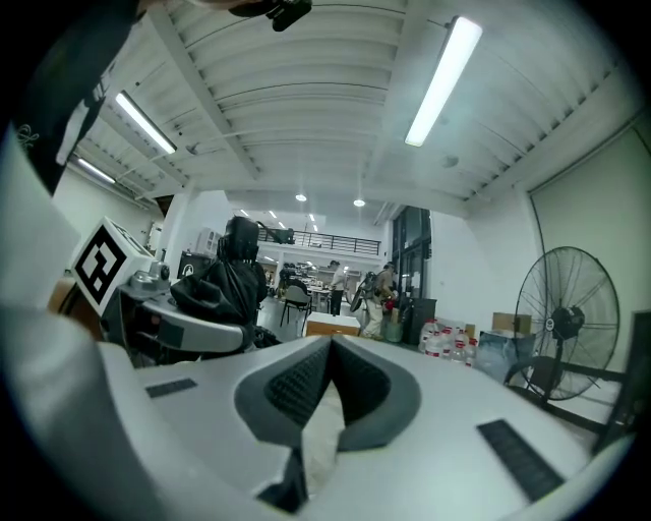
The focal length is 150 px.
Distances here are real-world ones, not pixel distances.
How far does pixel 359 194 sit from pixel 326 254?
328.4 centimetres

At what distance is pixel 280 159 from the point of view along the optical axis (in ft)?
6.711

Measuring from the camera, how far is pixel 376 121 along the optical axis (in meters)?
1.293

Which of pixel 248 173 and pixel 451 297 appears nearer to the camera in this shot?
pixel 248 173

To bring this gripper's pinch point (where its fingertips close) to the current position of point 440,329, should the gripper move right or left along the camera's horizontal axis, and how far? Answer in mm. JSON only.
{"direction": "right", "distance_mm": 1656}

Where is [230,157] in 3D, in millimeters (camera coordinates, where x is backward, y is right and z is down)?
(-1947, -1626, -1646)

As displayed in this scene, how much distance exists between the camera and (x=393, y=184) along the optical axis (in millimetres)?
2247

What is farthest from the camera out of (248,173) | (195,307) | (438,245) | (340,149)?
(438,245)

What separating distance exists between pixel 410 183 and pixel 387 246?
11.731 feet

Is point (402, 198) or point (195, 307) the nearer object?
point (195, 307)

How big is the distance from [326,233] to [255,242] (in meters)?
5.620

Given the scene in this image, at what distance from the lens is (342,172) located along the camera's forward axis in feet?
7.340

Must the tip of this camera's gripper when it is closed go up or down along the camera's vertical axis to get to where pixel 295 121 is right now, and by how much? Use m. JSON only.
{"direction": "up", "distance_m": 1.638}

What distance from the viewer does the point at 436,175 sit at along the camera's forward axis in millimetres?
1877

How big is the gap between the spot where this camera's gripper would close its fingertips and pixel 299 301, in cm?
277.7

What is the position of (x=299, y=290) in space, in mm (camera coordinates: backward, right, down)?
(-2731, -572, 579)

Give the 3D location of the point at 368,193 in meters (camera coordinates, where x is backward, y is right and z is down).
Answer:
(-2.327, 0.610, -1.050)

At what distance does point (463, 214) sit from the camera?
7.372 feet

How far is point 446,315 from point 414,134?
127.47 inches

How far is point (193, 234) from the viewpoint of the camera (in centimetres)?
315.7

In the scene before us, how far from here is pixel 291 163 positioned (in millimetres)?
2128

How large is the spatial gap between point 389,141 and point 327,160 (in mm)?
909

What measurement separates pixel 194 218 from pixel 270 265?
3.009 m

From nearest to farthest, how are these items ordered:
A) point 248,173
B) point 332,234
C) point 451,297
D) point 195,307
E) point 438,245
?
point 195,307 → point 248,173 → point 451,297 → point 438,245 → point 332,234

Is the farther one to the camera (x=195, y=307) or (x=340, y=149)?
(x=340, y=149)

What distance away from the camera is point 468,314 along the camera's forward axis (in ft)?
6.697

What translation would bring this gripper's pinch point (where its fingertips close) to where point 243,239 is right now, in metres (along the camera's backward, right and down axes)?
(-0.056, -0.094, -0.075)
